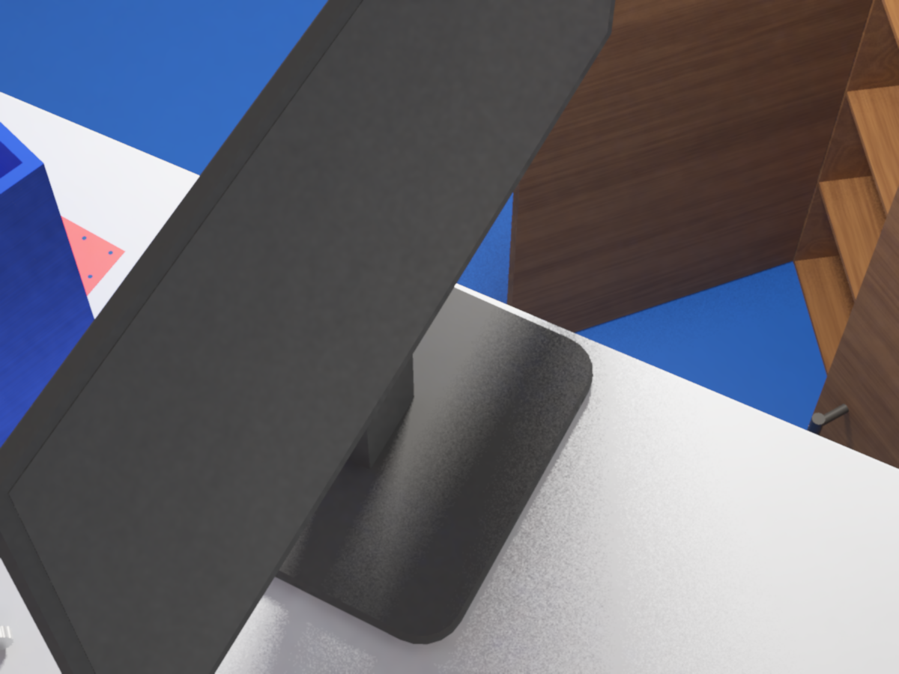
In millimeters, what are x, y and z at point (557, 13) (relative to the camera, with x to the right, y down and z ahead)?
(59, -177, 981)

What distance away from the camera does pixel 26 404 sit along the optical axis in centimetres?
105.5

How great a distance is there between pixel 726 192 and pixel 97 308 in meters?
0.927

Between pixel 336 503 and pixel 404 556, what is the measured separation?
0.052 metres

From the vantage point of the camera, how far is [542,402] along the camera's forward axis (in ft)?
3.560

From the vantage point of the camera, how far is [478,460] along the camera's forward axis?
1.065 metres

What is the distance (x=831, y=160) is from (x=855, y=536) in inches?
36.35

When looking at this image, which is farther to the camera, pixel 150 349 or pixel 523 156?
pixel 523 156

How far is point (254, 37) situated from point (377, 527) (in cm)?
131.6

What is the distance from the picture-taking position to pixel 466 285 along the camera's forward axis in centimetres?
206.3

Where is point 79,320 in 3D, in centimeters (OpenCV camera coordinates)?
(-21.4, -1.0, 103.7)

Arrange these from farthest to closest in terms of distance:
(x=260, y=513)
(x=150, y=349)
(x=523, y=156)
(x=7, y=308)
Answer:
(x=523, y=156)
(x=7, y=308)
(x=260, y=513)
(x=150, y=349)

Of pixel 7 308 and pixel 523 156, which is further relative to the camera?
pixel 523 156

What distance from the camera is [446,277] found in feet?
3.276

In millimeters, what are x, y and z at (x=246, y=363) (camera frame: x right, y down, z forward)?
(-86, 11, 758)

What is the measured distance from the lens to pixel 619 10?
5.121 ft

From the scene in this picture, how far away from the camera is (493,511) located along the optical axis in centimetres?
104.8

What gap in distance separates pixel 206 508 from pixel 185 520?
2.0 cm

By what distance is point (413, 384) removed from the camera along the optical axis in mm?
1091

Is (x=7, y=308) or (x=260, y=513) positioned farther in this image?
(x=7, y=308)

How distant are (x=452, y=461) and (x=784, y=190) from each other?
0.968 meters

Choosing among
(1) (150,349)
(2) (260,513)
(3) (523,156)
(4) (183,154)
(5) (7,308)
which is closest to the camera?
(1) (150,349)

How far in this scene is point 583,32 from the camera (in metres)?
1.052
